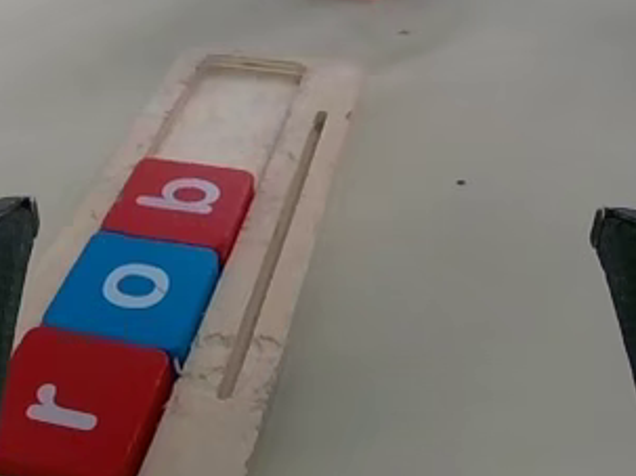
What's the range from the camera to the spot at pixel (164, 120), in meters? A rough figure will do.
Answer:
~0.23 metres
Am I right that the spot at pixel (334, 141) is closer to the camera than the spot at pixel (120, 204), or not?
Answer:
No
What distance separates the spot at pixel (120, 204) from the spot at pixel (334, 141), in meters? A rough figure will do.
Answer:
~0.06 metres
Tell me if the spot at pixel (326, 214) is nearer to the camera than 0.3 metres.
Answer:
Yes
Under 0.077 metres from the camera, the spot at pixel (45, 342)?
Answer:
No
